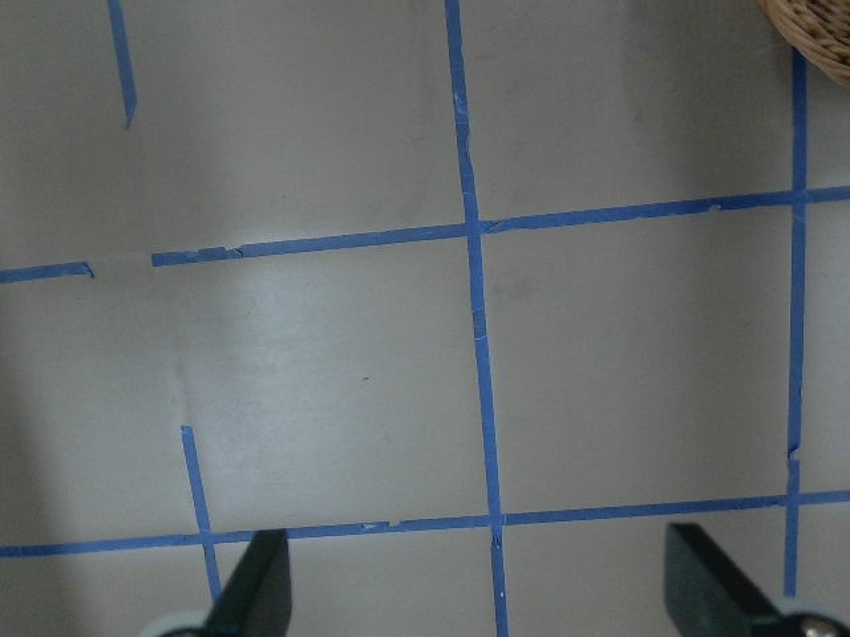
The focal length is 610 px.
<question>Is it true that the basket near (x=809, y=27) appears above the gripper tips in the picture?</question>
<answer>yes</answer>
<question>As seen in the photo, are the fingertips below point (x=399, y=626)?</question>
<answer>no</answer>
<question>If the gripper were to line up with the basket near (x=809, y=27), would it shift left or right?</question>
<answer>right</answer>
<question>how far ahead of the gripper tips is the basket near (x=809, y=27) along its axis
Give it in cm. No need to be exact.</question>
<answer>21</answer>
